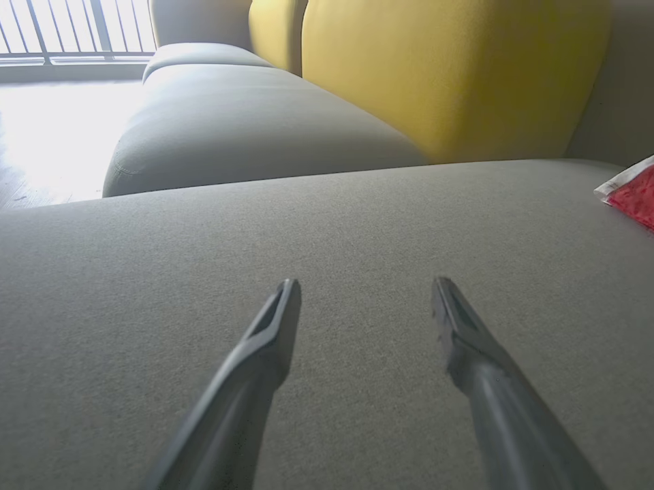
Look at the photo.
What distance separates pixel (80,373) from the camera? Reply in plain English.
The camera is 16.6 cm from pixel (80,373).
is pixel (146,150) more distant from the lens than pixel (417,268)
Yes.
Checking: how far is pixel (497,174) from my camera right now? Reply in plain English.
Approximately 42.2 cm.
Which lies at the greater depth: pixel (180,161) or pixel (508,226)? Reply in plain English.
It would be pixel (180,161).
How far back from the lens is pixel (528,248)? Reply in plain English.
I'd say 25.8 cm.
